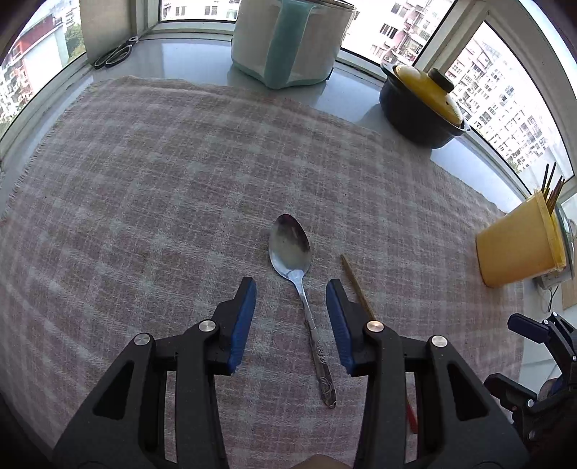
[request] Tell me the distance from the viewpoint to the checked cloth @ (144,180). (in centimetres)
[reply] 17.2 cm
[request] Where along the depth axis is the spot at (456,188), counting from the camera? (in centimetres)
[reply] 29.4 cm
[request] Check which of the spot at (361,287) and the spot at (367,88) is farther from the camera.
[reply] The spot at (367,88)
[request] dist the checked cloth @ (144,180) to the spot at (194,271)? (in centimetres)
[reply] 10.0 cm
[request] Find the distance between the spot at (397,300) and the spot at (298,145). (in centimetres)
[reply] 19.1 cm
[request] Depth of the spot at (397,300) minus depth of the spot at (194,271)? (in centimetres)
[reply] 3.2 cm
[request] What depth does the camera see the spot at (294,353) at? (in centimetres)
[reply] 14.9 cm
[request] Tell me how far it is between the spot at (456,188) and the spot at (294,353). (in centimetres)
[reply] 35.3 cm
